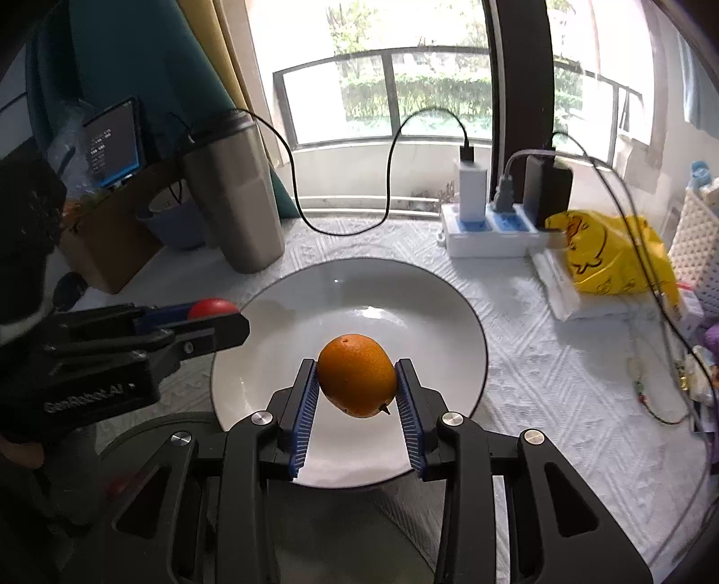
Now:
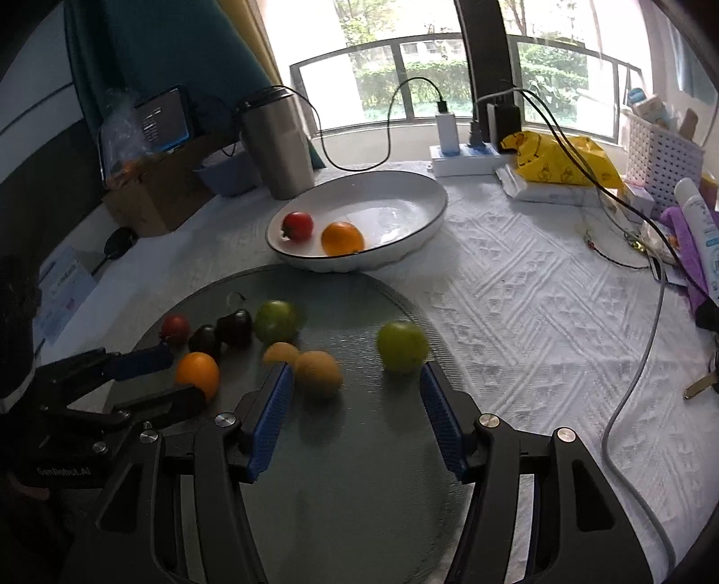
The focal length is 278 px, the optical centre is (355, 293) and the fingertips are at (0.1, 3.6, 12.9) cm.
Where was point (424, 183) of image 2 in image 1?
[446, 297]
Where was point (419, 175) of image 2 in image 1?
[437, 276]
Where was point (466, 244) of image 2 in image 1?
[501, 416]
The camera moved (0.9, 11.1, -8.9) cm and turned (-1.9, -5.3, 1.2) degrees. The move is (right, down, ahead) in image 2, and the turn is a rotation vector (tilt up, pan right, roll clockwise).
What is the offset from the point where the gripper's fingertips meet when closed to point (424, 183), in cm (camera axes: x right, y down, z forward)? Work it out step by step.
In image 1: (446, 297)
Lens distortion: too large to triangulate
Depth ≈ 27.2 cm
Right of the camera ≈ 7.4 cm
Down from the camera ≈ -11.7 cm
Offset = (right, down, depth) − fingertips = (7.4, -11.7, 27.2) − (0.1, 3.6, 12.9) = (7.3, -15.3, 14.3) cm
Would the fingertips close on that exact spot? no
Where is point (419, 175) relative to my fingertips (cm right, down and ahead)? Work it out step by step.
In image 1: (437, 276)
Lens distortion: too large to triangulate
Depth ≈ 27.9 cm
Right of the camera ≈ 7.0 cm
Down from the camera ≈ -13.0 cm
Offset = (right, down, depth) − fingertips = (7.0, -13.0, 27.9) − (0.1, 3.6, 12.9) = (6.9, -16.6, 15.0) cm
Would the fingertips close on that exact spot? no
